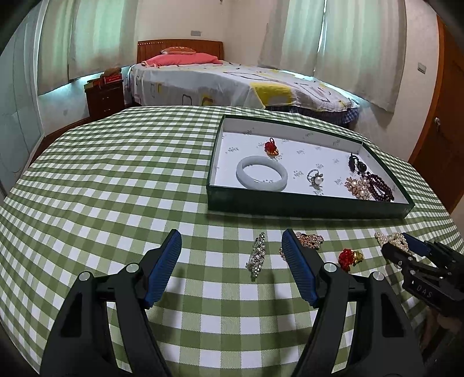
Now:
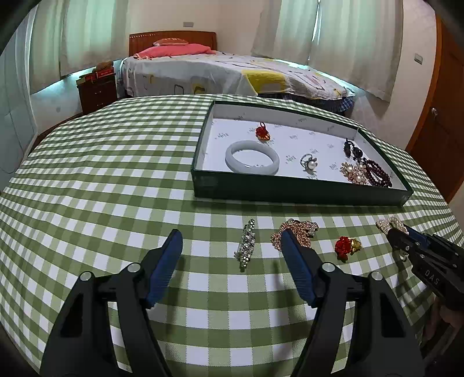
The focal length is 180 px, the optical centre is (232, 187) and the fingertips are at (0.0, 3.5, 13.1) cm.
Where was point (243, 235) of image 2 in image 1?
[254, 248]
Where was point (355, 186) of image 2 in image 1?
[359, 201]
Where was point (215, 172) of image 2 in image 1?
[229, 188]
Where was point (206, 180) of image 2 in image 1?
[220, 195]
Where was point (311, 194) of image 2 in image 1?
[317, 209]
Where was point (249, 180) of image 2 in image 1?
[260, 196]
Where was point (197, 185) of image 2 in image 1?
[211, 199]
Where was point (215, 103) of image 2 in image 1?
[225, 117]
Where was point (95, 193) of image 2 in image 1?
[109, 202]
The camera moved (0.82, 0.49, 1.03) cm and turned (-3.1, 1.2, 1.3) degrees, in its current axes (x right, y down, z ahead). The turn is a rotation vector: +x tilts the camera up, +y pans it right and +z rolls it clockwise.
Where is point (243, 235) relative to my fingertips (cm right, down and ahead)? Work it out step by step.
In image 1: (254, 248)
Lens distortion: small
With the camera's turn undone = (254, 248) rotated by (3.1, -1.2, -1.3) degrees = (251, 237)
Parallax in x = 251 - 243 = 8 px, too small to triangulate
Estimated depth ≈ 14.4 cm
Right of the camera ≈ 0.9 cm
Down from the camera ≈ 4.0 cm
Offset = (right, down, depth) - fingertips = (0.9, 4.0, 14.4) - (0.0, 3.5, 13.1) = (0.9, 0.5, 1.3) cm
Between the fingers? maybe
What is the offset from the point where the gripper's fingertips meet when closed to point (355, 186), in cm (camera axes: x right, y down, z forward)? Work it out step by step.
In image 1: (359, 201)
Lens distortion: too large to triangulate
Estimated depth ≈ 16.4 cm
Right of the camera ≈ 13.7 cm
Down from the camera ≈ -0.1 cm
Offset = (right, down, depth) - fingertips = (13.7, -0.1, 16.4) - (0.0, 3.5, 13.1) = (13.7, -3.6, 3.3) cm
Between the fingers? no
